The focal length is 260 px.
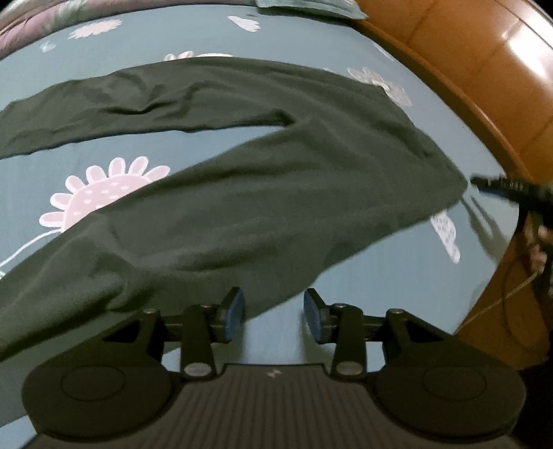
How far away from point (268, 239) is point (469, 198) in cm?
41.4

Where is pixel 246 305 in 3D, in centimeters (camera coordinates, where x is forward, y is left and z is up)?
(18.5, 2.2, -5.5)

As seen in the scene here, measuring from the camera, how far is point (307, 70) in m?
0.38

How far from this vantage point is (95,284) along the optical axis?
0.16 metres

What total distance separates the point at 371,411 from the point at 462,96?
0.87m

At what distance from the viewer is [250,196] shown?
0.762ft

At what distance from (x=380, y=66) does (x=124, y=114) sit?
66.9cm

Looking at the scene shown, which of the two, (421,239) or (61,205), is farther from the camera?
(421,239)

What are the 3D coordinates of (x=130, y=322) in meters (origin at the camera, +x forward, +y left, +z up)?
(0.082, 0.055, -0.034)

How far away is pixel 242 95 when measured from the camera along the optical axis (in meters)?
0.30

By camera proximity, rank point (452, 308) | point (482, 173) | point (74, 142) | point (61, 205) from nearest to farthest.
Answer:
point (61, 205)
point (74, 142)
point (452, 308)
point (482, 173)

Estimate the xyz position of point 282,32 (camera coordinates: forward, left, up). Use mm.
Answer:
(503, -17, 503)

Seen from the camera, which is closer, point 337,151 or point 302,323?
point 302,323

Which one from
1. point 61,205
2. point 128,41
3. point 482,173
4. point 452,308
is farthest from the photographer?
point 482,173

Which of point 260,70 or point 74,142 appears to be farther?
point 260,70

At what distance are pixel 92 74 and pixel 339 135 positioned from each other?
0.40 metres

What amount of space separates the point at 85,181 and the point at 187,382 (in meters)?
0.24

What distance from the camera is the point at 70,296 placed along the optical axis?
0.475 feet

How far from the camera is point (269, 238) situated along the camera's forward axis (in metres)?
0.22

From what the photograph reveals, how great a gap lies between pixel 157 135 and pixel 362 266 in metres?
0.26

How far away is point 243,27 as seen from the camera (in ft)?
1.54

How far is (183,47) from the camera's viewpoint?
14.18 inches

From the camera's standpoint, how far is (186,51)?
13.85 inches
